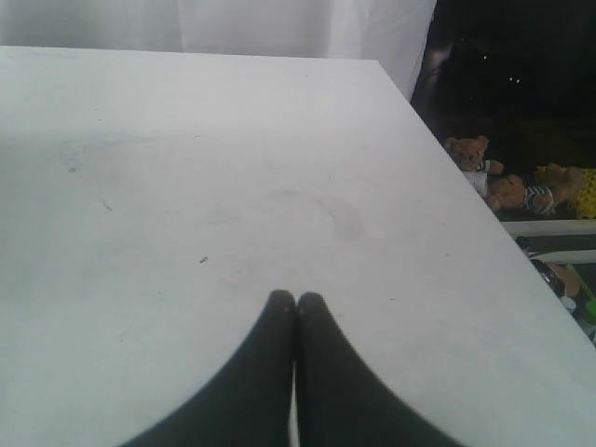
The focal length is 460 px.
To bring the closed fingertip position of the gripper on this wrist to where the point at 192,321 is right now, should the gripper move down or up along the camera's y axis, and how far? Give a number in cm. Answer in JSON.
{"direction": "down", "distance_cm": 4.0}

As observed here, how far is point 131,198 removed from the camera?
0.399 m

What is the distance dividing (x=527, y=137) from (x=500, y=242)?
5.432 ft

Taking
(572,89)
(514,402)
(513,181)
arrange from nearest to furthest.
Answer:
1. (514,402)
2. (513,181)
3. (572,89)

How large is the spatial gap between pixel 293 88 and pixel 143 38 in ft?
0.953

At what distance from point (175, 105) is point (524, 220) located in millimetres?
1238

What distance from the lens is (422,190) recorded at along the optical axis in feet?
1.443

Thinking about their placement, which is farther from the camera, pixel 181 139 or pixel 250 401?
pixel 181 139

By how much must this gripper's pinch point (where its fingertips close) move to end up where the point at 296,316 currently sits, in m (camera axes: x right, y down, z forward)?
(0.002, -0.009, -0.017)

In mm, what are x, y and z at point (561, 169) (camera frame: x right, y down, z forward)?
(899, -143, 1534)

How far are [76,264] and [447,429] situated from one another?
265mm

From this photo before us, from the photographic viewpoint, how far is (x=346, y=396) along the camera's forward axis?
0.243 feet

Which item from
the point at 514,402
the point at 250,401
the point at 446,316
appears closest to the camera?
the point at 250,401

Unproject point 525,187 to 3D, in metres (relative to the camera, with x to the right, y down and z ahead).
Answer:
(0.742, -0.077, 1.458)

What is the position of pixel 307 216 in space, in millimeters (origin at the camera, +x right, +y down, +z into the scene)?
(15, 4, 395)

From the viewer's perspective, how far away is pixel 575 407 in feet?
0.895

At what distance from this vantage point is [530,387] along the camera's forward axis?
0.923ft

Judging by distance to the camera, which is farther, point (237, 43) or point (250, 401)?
point (237, 43)

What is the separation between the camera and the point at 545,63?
1.974 meters

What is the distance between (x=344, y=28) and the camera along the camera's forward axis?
0.758 m

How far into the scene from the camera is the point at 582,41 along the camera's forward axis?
6.300 ft

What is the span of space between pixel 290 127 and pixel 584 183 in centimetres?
134.6

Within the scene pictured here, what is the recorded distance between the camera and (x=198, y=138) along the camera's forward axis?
19.15 inches

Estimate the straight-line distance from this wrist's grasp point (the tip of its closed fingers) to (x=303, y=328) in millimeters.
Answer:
24

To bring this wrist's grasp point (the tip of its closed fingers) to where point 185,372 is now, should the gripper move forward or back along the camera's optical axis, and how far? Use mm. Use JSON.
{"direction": "forward", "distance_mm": 156}

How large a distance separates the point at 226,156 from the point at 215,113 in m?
0.095

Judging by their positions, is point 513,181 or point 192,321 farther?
point 513,181
